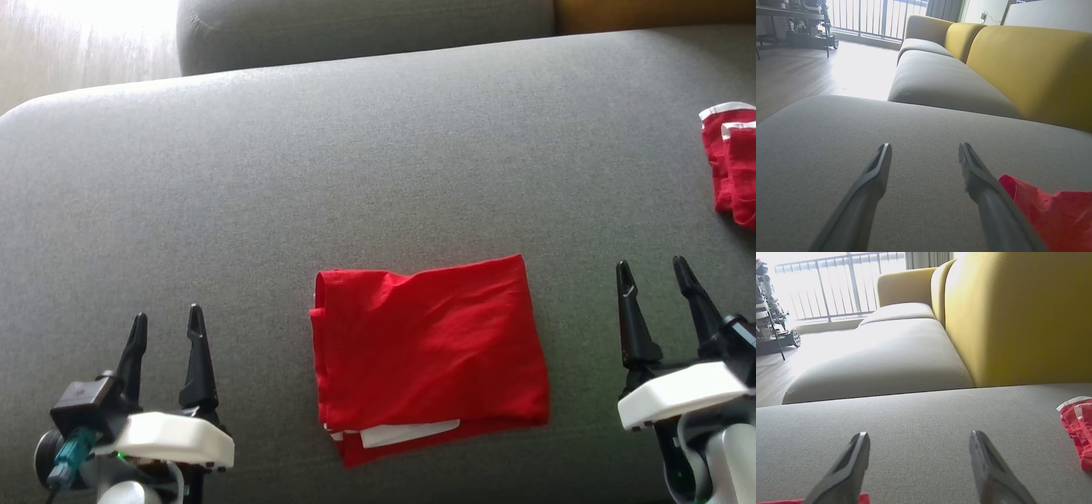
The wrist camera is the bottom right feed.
Checking: how far is pixel (768, 347) from my camera right now?
A. 2.642 meters B. 0.581 meters C. 1.594 meters D. 0.962 meters
A

What's the depth of pixel (947, 254) in this frame?
A. 2.119 meters B. 3.224 meters
B

What's the z-distance of pixel (862, 281) from the camera?
A. 3.545 meters B. 7.393 meters
A

ok so pixel (1066, 306) and pixel (767, 465), which one is further away from the camera in this shot
A. pixel (767, 465) B. pixel (1066, 306)
B

